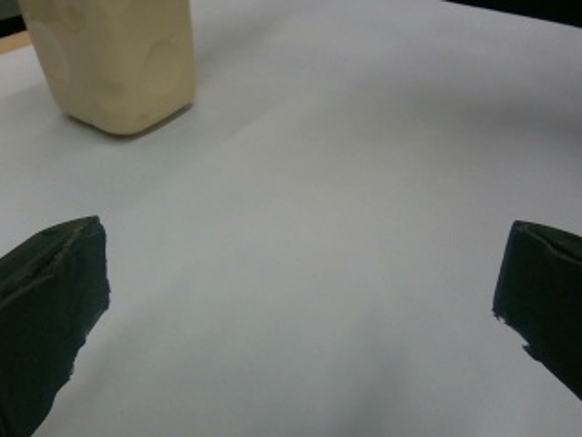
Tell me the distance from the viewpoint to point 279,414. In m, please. 0.146 m.
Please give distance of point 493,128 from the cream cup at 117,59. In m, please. 0.267 m.
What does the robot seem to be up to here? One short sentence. The open gripper seems to be moving over a table, perhaps to pick something up.
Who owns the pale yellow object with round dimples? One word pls Unknown
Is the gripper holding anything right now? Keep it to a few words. No, nothing between the fingers.
